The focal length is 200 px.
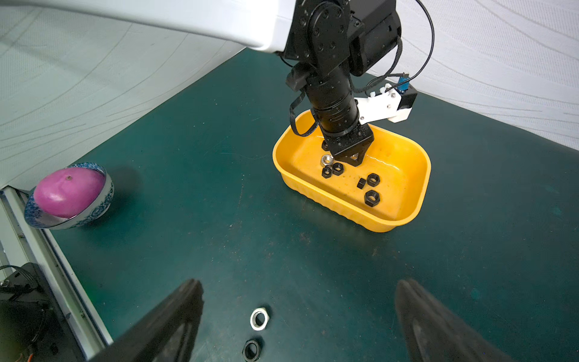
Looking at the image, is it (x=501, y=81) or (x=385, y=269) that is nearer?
(x=385, y=269)

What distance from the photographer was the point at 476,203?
363 mm

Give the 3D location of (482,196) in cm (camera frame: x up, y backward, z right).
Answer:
(-3.3, -37.0, 33.9)

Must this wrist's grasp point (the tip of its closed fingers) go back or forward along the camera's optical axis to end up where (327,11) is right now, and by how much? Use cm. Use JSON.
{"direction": "forward", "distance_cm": 7.3}

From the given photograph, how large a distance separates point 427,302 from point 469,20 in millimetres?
551

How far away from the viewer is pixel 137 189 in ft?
1.324

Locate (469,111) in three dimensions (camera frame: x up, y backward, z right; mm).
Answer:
(147, -493, 420)

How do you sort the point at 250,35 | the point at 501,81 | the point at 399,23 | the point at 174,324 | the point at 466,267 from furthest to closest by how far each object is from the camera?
1. the point at 501,81
2. the point at 466,267
3. the point at 399,23
4. the point at 250,35
5. the point at 174,324

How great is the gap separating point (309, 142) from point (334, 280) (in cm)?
25.8

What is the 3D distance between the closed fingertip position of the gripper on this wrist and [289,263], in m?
0.237

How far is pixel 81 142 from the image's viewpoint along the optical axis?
1.501 ft

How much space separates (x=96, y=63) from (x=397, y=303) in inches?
24.80

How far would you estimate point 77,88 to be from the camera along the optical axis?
1.376ft

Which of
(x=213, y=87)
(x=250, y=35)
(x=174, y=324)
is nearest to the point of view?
(x=174, y=324)

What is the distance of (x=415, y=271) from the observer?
30.7 cm

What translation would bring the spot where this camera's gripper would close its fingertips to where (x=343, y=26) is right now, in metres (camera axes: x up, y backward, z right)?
(0.178, -0.089, 0.043)

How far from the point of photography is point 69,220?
312 mm

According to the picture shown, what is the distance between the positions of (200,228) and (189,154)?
0.575 feet

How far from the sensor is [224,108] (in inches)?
20.96

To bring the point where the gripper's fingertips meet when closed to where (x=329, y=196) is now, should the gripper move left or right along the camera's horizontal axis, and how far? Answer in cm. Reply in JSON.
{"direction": "right", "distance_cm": 5.2}

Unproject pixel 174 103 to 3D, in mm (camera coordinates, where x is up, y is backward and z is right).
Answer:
(187, -553, -332)

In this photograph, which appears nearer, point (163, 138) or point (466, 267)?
point (466, 267)

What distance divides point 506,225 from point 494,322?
154mm

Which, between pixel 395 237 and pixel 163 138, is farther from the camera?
pixel 163 138

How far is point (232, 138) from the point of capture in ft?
1.550

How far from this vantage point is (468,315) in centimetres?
27.4

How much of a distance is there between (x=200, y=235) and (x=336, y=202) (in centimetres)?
23.7
